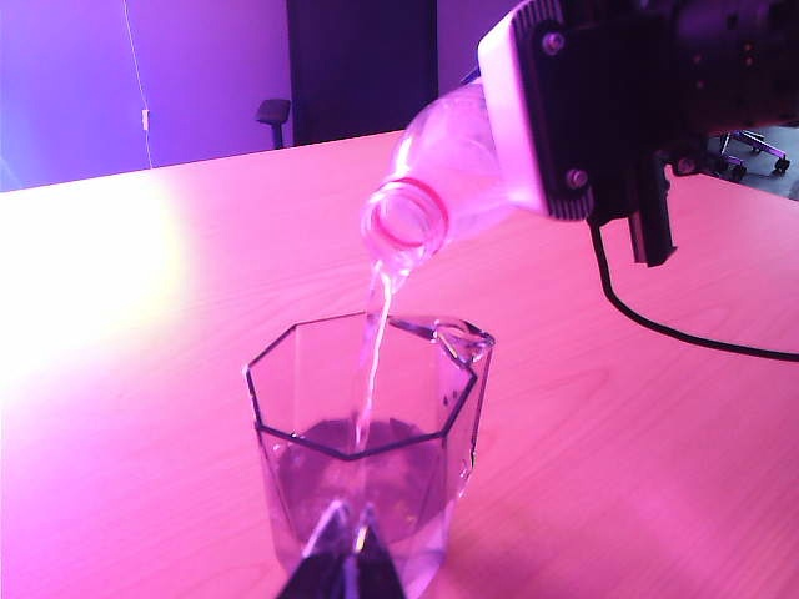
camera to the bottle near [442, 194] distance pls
The camera is 22 cm from the bottle near [442, 194].
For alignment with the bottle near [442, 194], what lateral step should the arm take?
It's 2 cm to the right.
